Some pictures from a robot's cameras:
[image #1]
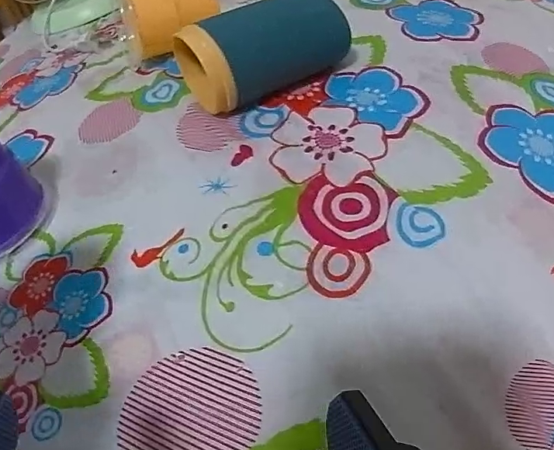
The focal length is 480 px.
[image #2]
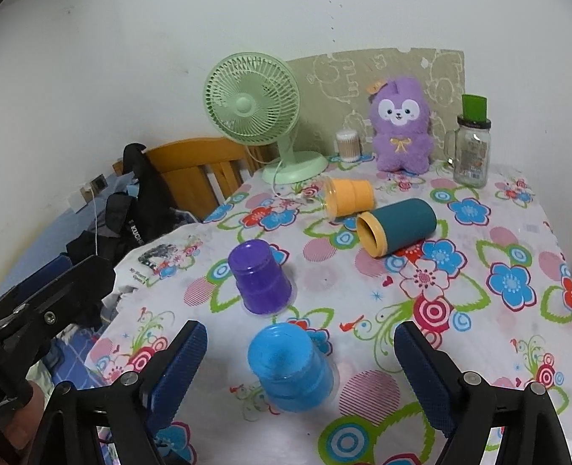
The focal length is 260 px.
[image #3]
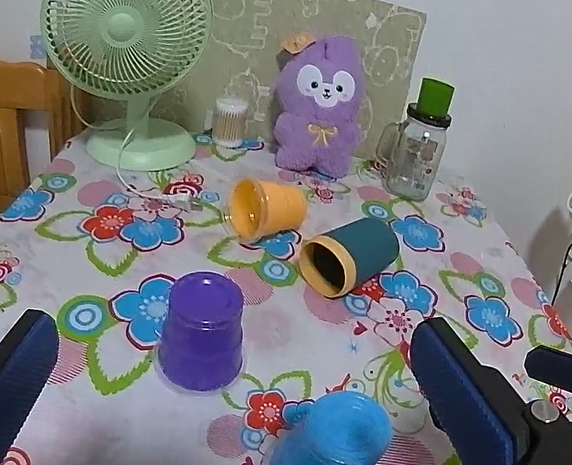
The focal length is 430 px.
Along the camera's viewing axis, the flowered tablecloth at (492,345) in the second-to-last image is 19 cm out.
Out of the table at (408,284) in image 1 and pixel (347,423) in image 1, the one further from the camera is the table at (408,284) in image 1.
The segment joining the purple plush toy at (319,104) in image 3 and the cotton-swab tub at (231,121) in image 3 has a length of 15 cm.
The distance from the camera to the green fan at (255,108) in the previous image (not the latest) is 48 cm.
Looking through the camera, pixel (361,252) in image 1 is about 22 cm away.
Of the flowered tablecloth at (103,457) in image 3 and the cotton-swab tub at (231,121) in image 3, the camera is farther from the cotton-swab tub.
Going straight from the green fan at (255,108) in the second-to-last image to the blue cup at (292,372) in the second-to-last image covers 47 cm.
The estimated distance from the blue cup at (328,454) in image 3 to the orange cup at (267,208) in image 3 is 29 cm.
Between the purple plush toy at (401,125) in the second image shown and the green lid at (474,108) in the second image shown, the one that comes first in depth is the green lid.
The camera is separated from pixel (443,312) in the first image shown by 19 cm.
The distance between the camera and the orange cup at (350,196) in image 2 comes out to 41 cm.
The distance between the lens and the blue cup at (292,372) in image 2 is 17 cm.
